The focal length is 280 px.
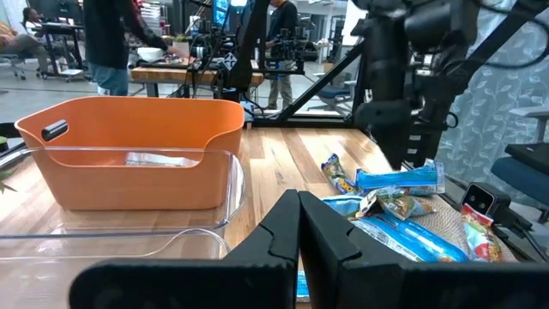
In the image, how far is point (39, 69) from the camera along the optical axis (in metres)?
3.77

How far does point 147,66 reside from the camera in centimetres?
101.6

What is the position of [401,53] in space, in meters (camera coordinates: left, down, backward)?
(-0.161, -0.133, -0.355)

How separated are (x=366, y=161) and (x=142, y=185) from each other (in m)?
0.42

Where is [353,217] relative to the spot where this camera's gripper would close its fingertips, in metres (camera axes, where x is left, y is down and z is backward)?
(-0.088, 0.058, -0.244)

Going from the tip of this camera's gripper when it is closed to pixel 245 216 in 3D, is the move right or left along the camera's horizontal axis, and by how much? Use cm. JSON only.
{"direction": "left", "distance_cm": 5.4}

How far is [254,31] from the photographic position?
24.66 inches

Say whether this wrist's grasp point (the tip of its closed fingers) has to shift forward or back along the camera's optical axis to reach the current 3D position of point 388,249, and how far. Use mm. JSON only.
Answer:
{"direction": "back", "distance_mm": 47}

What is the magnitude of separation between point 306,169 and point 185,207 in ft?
0.79

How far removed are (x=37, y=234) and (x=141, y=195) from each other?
0.416ft

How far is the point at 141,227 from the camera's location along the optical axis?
0.36 meters

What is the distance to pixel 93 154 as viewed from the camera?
0.46 metres

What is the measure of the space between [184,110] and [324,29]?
10.605ft

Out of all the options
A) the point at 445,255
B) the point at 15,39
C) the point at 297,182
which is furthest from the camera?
the point at 15,39

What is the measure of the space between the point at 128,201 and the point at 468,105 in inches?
75.39

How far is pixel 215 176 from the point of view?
1.165 feet

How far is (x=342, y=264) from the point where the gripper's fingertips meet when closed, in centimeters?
5.2

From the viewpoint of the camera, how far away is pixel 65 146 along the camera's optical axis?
41.6cm

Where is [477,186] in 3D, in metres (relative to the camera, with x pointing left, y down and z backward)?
(-0.285, 0.041, -0.391)

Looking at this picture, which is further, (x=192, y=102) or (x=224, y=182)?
(x=192, y=102)

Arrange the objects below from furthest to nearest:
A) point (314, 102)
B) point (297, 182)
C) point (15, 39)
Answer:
point (15, 39)
point (314, 102)
point (297, 182)

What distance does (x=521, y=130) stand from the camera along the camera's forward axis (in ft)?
4.72

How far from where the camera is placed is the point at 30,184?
43.4 cm

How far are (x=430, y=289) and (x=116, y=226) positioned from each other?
1.325 ft

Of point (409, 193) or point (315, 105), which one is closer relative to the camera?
point (409, 193)

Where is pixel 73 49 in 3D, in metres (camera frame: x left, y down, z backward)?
(2.783, -1.478, -3.755)

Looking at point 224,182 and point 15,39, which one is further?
point 15,39
